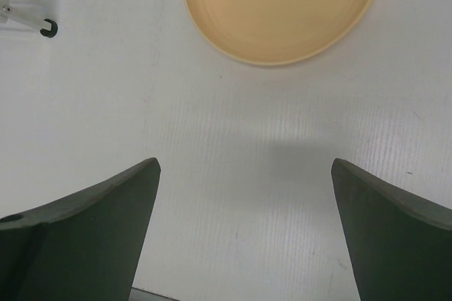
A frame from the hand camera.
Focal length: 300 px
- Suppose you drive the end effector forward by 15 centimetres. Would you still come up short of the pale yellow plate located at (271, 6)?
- Yes.
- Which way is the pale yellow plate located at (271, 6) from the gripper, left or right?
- Right.
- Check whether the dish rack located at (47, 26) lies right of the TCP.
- No.
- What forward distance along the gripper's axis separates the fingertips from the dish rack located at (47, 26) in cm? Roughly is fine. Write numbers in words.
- Twenty-six centimetres.
